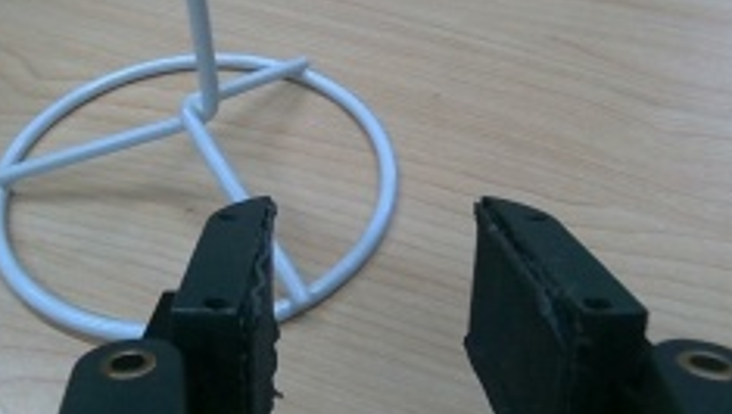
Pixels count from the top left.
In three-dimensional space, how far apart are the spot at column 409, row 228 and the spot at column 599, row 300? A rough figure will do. Around 5 inches.
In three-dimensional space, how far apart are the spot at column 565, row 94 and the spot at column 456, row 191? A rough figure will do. Around 3 inches.
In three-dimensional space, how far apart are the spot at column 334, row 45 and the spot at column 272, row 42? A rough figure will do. Around 1 inch.
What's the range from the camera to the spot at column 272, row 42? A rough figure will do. Around 11 inches.
